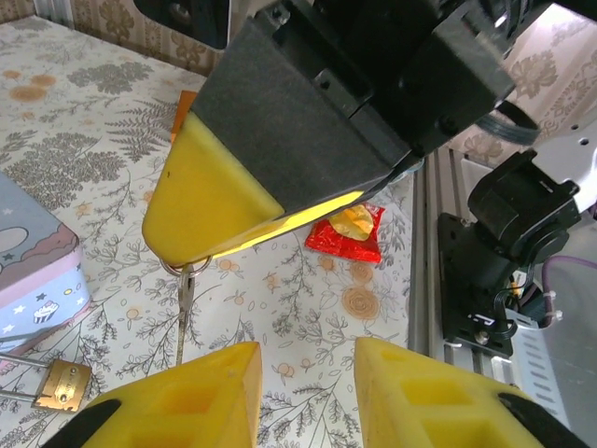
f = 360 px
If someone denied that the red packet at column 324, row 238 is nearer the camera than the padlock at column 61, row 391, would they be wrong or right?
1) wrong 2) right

2

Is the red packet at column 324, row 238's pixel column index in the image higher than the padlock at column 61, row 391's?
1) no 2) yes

2

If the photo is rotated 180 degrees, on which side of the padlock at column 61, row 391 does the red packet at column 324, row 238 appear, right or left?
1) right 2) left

2

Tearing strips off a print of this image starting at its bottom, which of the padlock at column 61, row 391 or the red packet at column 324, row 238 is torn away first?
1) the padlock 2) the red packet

1

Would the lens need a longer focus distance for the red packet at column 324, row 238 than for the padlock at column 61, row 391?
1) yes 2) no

1

